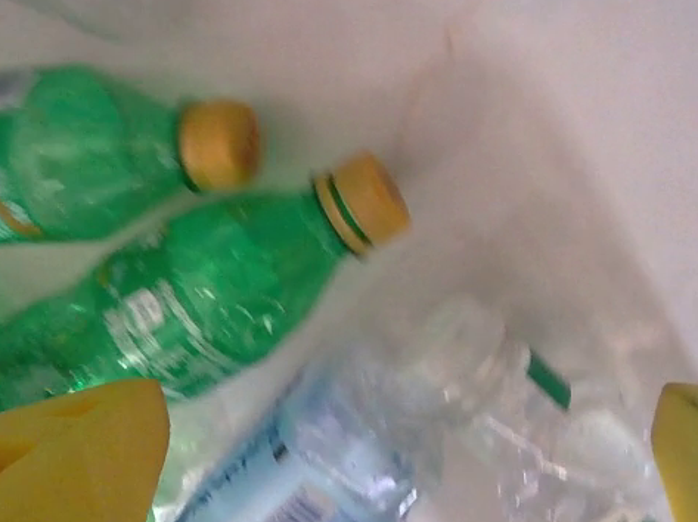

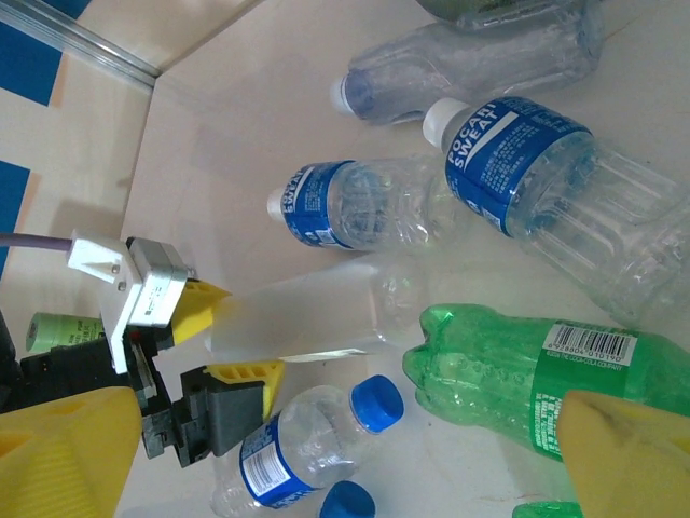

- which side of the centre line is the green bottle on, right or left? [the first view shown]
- Left.
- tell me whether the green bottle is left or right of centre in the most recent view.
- Right.
